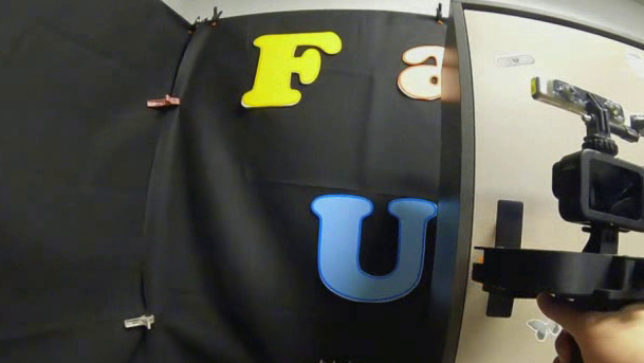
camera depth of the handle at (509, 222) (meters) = 0.312
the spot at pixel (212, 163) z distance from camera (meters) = 0.901
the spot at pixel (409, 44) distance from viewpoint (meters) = 0.935
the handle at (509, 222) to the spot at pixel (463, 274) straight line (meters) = 0.088
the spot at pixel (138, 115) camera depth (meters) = 0.828
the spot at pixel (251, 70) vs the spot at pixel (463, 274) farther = spot at pixel (251, 70)
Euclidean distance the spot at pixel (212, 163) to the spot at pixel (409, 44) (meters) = 0.693
